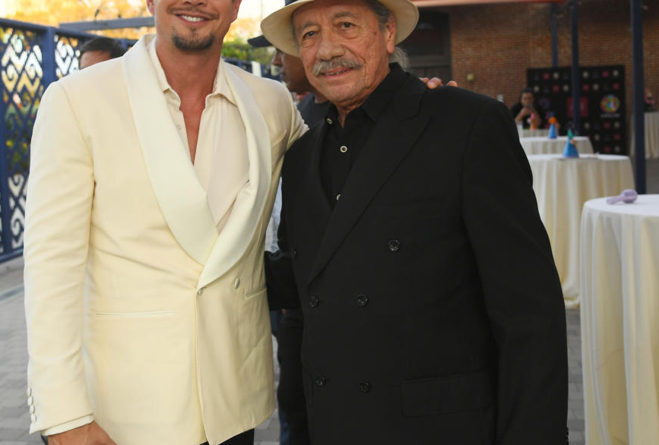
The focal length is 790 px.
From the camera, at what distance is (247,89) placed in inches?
76.2

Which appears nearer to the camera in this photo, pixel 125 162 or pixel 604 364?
pixel 125 162

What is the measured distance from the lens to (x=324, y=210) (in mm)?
1720

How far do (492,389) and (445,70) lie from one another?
21.2m

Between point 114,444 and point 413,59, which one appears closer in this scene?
point 114,444

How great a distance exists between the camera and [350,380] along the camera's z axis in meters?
1.69

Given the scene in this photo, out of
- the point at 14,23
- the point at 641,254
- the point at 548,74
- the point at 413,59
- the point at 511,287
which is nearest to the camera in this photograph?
the point at 511,287

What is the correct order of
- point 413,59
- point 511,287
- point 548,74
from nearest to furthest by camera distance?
point 511,287
point 548,74
point 413,59

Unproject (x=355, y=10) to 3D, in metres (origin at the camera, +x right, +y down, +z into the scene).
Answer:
(0.06, -0.49, 1.80)

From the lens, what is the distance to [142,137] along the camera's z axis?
169 cm

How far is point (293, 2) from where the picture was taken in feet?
5.96

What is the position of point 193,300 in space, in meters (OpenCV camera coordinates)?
(-0.29, 0.17, 1.71)

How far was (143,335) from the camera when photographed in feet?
5.59

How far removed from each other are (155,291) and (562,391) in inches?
34.0

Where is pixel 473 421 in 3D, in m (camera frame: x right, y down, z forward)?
(0.29, 0.40, 1.65)

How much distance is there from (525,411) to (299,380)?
1285 millimetres

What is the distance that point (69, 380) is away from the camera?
1.62 meters

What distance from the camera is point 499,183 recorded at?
161 centimetres

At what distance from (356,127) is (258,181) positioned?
254mm

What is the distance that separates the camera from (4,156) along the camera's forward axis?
7.76 m

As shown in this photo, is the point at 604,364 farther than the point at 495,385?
Yes

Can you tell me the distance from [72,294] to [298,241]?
1.66 feet

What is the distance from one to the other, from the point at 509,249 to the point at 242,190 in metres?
0.59
